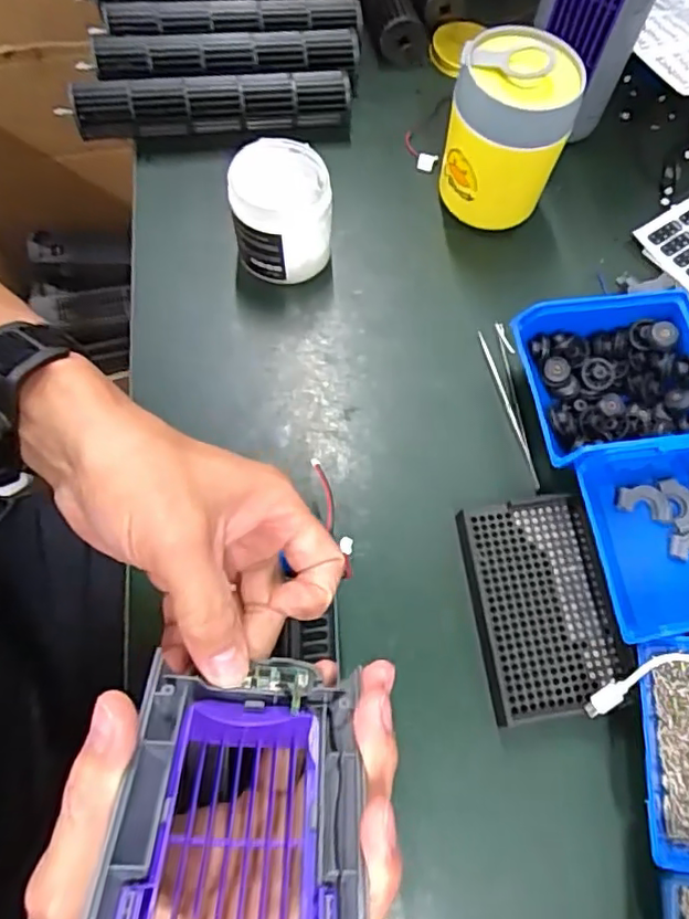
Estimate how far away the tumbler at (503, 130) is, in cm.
52.8
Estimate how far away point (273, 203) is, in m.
0.467
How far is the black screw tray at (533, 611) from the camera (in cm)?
42.1
